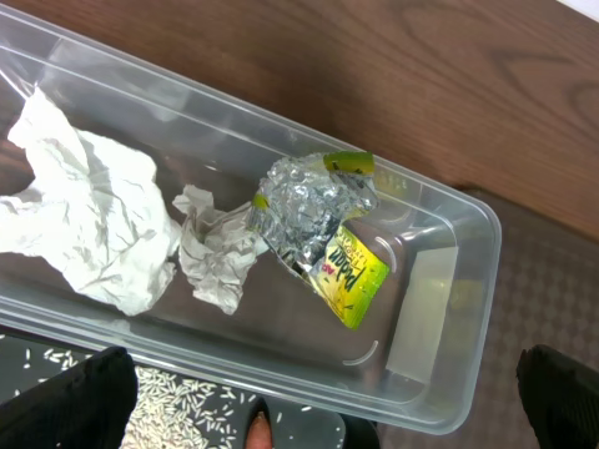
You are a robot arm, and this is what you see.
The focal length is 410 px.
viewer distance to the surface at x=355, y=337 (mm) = 302
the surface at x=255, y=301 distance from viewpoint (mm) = 291
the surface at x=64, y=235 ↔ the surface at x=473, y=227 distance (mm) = 244
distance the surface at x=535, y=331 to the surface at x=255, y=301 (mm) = 244
